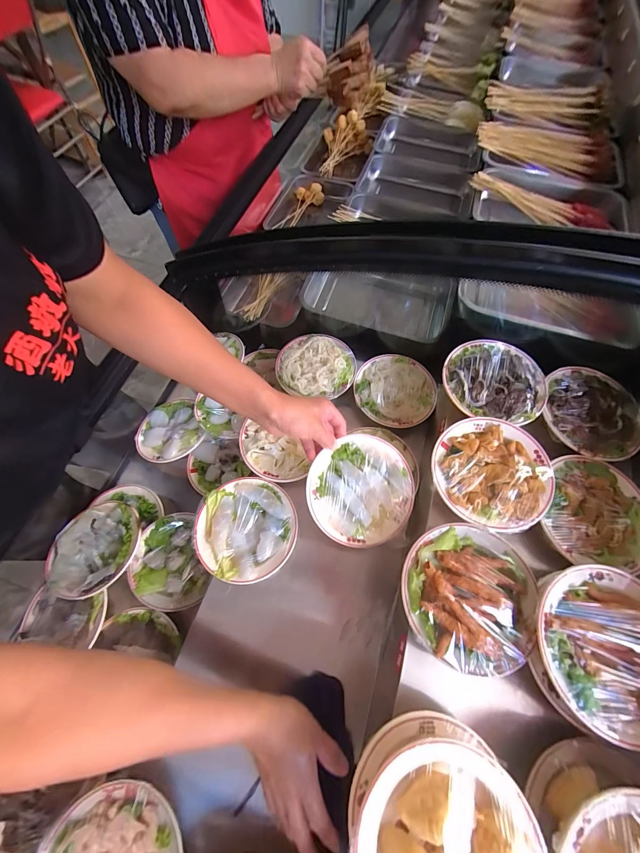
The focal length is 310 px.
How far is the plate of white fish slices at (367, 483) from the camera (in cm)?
45.4
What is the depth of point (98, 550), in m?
0.50
